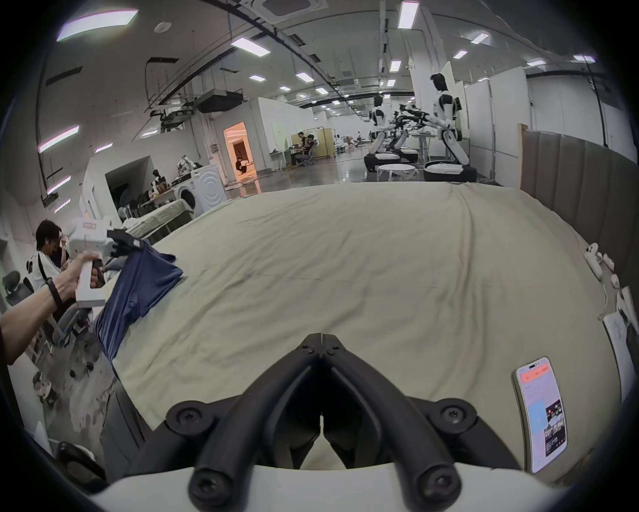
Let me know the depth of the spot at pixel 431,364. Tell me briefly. I'd say 0.179 m.
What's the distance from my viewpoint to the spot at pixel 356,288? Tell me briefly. It's roughly 0.315 m from the lens.
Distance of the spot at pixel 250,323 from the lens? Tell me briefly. It's roughly 0.288 m from the lens.
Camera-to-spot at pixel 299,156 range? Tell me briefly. Depth: 6.682 m.
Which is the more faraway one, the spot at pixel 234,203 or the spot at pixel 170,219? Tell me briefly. The more distant is the spot at pixel 170,219.
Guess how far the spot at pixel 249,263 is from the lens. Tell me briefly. It's 0.448 m away.
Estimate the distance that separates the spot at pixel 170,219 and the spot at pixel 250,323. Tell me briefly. approx 1.995 m
